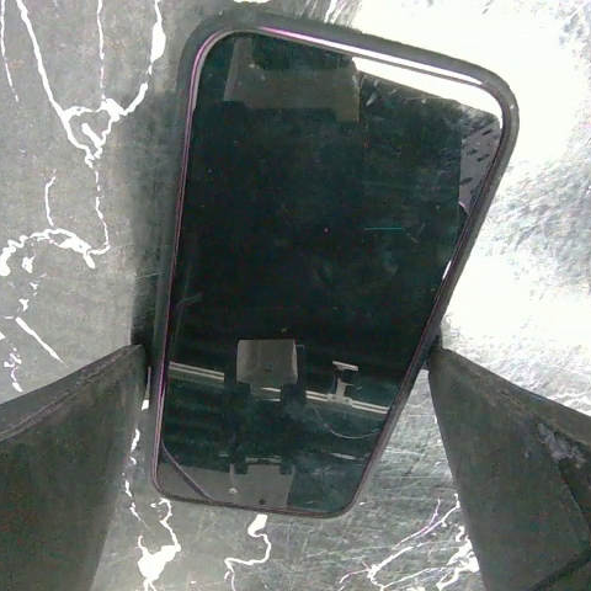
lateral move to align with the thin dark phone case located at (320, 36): Right by 0.7cm
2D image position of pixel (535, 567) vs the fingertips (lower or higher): Lower
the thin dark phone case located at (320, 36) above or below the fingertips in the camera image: Above
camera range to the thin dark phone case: 9.9cm
